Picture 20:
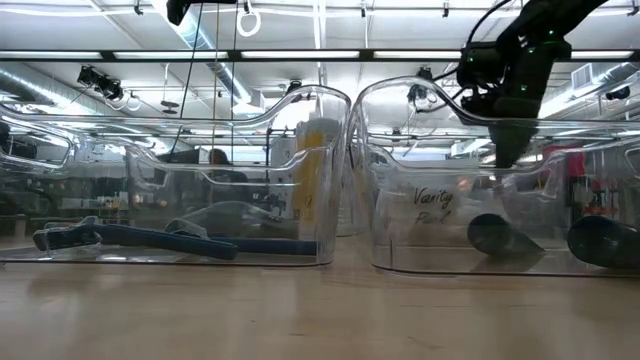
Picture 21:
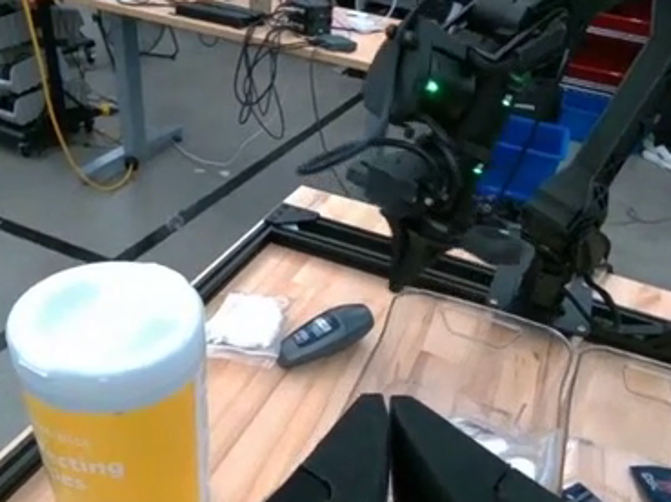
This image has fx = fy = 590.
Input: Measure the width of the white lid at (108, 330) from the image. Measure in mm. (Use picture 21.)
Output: 102
